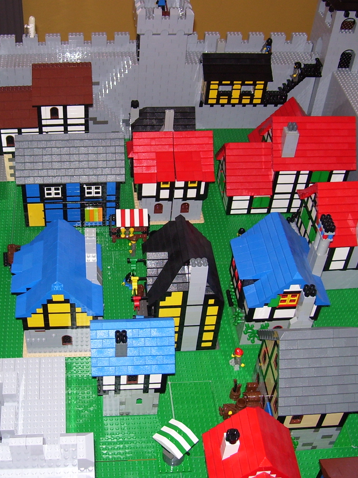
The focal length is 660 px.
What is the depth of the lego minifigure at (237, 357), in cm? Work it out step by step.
Edge pixels: (236, 347), (237, 370)
True span ≈ 3.5 cm
Apparent span = sqrt((237 - 236)^2 + (370 - 347)^2) = 23 px
Depth = focal length * true span / apparent span = 660 * 3.5 / 23 = 100.4 cm
